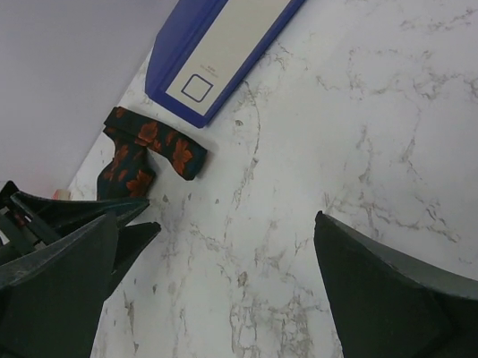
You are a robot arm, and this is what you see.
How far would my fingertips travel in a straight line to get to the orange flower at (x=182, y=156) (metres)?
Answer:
That's about 0.216 metres.
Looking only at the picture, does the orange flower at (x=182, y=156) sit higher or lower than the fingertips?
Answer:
The orange flower at (x=182, y=156) is higher in the picture.
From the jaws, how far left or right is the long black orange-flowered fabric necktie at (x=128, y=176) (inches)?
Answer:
Probably 4.2 inches to the left.
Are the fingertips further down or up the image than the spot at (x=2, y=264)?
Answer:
In the image, the fingertips appear further up.
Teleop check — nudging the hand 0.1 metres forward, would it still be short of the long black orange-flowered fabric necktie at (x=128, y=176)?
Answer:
yes
